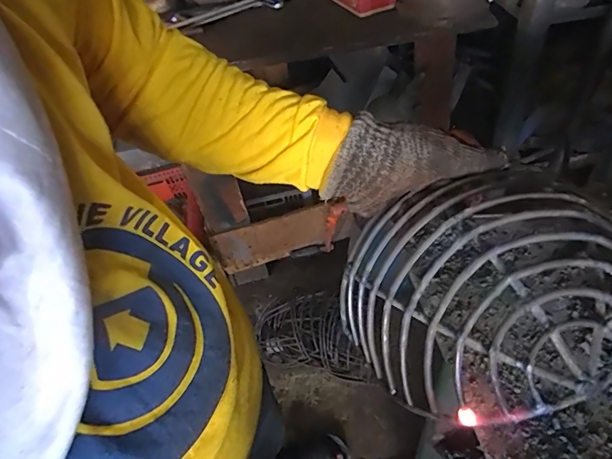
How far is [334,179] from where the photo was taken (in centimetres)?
35.6

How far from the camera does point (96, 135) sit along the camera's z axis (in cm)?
23.7

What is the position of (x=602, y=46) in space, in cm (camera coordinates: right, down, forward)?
(81.2, -50.2, 115.1)

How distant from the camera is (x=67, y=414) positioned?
191mm

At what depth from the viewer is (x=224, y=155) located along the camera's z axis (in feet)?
1.243

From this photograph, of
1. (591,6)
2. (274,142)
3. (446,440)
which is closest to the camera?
(274,142)

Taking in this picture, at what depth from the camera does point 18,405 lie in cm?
19.6

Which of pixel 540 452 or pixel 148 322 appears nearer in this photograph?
pixel 148 322

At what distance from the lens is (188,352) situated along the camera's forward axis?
27.3cm

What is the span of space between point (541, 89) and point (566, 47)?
12.9 centimetres

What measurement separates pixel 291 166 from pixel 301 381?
3.388ft

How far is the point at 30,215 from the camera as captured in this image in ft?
0.554

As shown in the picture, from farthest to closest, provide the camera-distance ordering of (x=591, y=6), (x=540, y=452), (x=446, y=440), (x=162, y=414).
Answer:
(x=591, y=6) → (x=446, y=440) → (x=540, y=452) → (x=162, y=414)

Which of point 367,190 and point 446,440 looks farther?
point 446,440

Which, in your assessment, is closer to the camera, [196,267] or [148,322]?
[148,322]

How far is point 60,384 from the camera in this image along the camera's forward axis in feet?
0.622

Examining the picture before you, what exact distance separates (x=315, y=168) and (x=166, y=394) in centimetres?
19.6

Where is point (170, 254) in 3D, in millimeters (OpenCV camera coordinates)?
(-86, 16, 291)

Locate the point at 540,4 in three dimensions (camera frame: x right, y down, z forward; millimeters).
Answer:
(512, -492, 926)

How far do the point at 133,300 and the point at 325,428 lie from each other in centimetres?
103.3

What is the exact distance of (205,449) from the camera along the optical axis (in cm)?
27.2

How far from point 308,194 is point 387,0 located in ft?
1.944

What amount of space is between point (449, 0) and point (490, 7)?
17.5 centimetres
